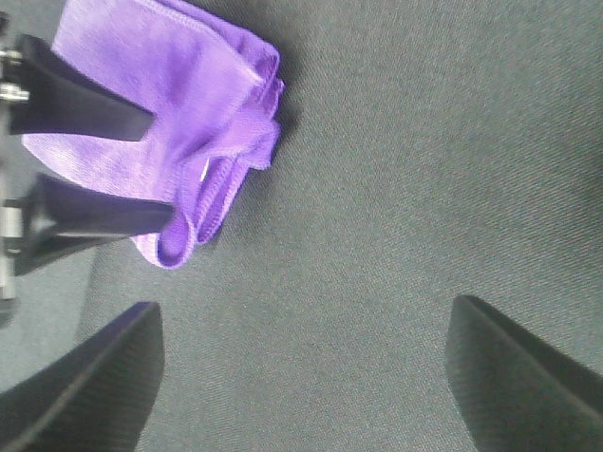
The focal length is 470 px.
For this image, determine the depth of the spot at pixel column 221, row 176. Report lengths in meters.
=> about 0.30 meters
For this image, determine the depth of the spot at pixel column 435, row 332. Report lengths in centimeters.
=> about 29 centimeters
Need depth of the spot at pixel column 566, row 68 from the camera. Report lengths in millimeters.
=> about 249 millimeters
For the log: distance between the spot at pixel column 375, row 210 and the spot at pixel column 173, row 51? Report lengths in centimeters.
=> about 16 centimeters
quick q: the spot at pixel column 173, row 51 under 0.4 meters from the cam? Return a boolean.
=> true
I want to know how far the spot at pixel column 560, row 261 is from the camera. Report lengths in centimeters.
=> about 27 centimeters
